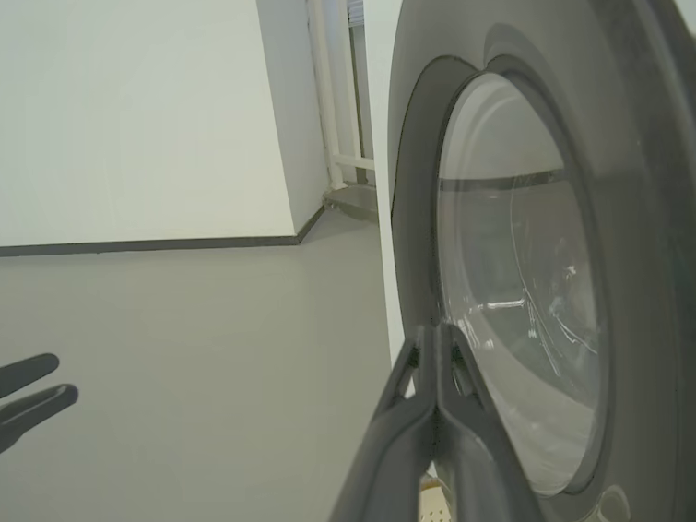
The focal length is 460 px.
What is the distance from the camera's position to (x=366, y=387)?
2.866 feet

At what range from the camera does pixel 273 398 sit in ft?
2.884

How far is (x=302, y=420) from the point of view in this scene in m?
0.814

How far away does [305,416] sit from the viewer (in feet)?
2.697

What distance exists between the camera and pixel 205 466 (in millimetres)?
754

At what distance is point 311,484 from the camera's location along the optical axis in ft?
2.262

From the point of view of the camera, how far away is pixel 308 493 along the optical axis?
0.676 m

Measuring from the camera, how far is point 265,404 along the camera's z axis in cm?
86.7
